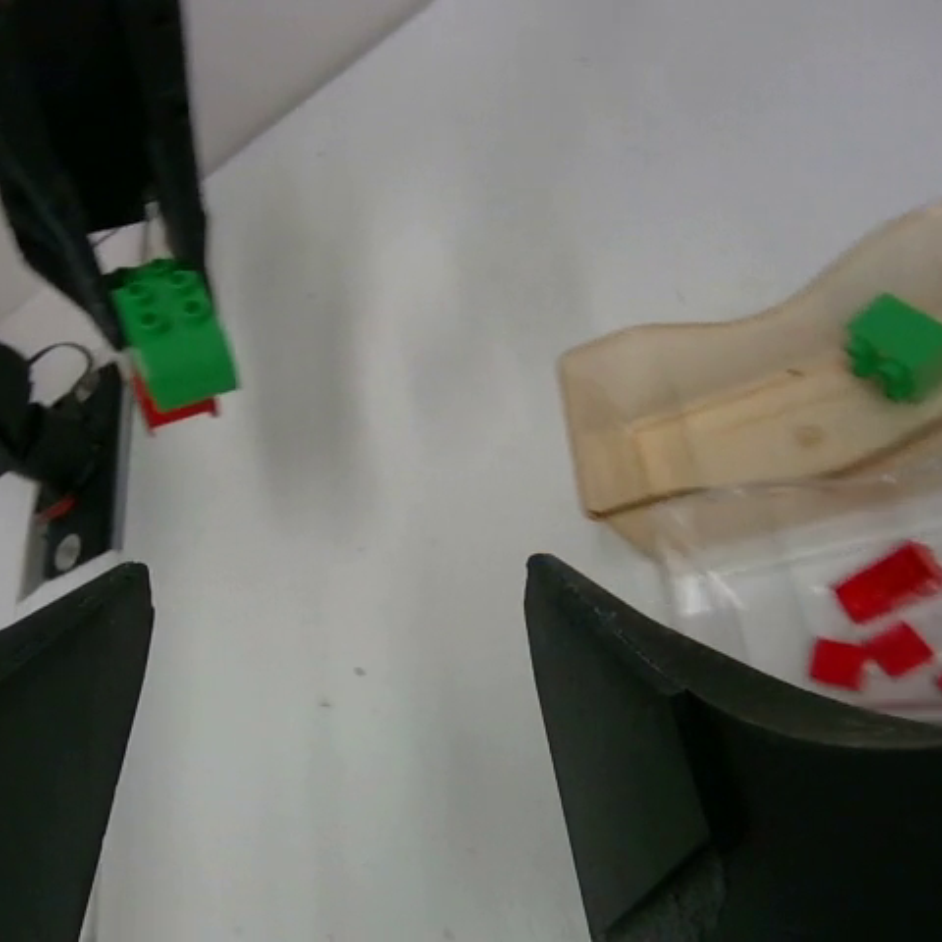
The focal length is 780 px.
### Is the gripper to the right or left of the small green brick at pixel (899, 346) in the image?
Left.

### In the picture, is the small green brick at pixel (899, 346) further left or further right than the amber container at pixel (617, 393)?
Right.

